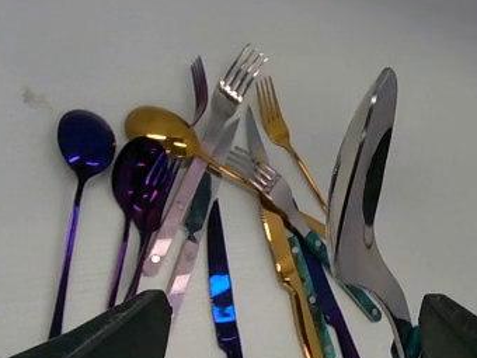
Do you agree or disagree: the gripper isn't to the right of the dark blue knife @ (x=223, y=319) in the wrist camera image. disagree
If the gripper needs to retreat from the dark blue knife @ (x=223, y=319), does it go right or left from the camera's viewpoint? right
